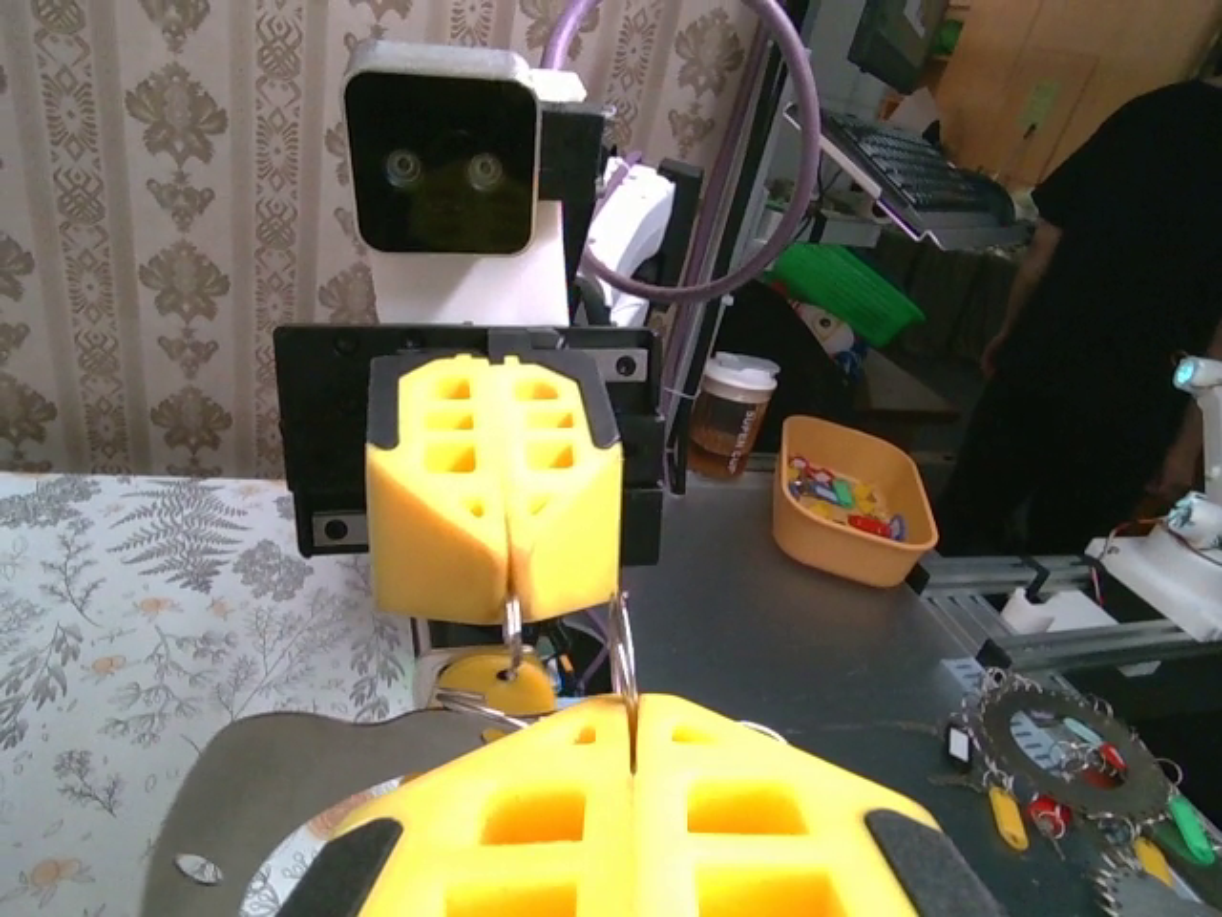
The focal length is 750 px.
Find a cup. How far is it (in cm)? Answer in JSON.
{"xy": [739, 383], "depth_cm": 82.2}
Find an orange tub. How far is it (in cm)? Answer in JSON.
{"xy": [867, 558], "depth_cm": 73.8}
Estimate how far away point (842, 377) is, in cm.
138.5
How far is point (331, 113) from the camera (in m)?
0.60
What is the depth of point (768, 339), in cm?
124.4
